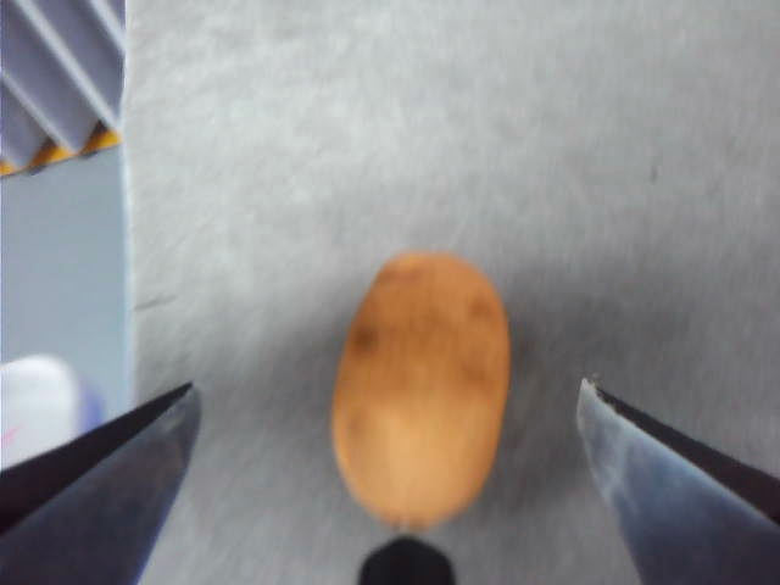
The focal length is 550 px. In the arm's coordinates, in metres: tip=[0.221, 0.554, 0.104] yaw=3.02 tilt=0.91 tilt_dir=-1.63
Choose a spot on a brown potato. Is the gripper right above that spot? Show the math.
Brown potato: at (423, 371)
Going straight down, the gripper lands at: (406, 432)
Error right in the picture ≈ 0.005 m
Error up in the picture ≈ 0.018 m
Picture right, in the arm's axes = (cos(yaw), sin(yaw)) = (cos(3.02), sin(3.02)) = (-0.993, 0.121)
Picture up, in the arm's axes = (-sin(yaw), cos(yaw)) = (-0.121, -0.993)
Move = error right × picture right + error up × picture up = 0.005 × (-0.993, 0.121) + 0.018 × (-0.121, -0.993) = (-0.007, -0.017) m
Goal = tip + move = (0.221, 0.554) + (-0.007, -0.017) = (0.214, 0.537) m
Length of the move = √((-0.007)² + (-0.017)²) = 0.018 m
Lined up (within 0.02 m)? 0.018 < 0.02, so yes
